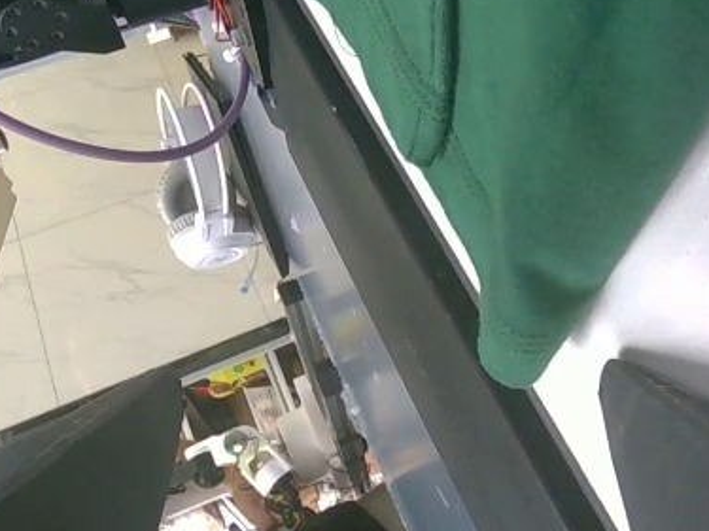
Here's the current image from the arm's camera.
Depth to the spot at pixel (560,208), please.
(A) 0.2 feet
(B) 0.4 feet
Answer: B
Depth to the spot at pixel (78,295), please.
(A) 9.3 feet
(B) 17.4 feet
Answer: A
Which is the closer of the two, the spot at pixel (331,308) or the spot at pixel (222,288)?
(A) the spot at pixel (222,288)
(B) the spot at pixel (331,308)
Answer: B
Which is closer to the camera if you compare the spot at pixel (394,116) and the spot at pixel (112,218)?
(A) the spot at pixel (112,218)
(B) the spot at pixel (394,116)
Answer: B
